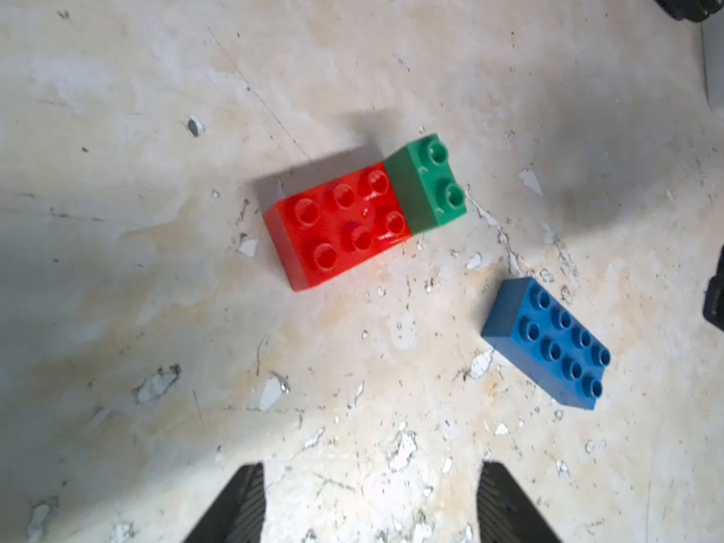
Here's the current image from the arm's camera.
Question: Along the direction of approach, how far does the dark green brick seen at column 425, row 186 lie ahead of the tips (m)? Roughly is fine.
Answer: 0.09 m

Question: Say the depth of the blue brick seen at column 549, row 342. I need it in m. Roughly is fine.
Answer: 0.20 m

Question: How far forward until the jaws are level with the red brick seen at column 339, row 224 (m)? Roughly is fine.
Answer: 0.09 m

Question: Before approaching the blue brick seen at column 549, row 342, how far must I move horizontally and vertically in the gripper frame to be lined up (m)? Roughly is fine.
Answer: 0.08 m to the right and 0.04 m down

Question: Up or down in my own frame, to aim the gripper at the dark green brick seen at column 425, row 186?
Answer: up

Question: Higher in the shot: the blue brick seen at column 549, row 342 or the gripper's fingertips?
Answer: the blue brick seen at column 549, row 342

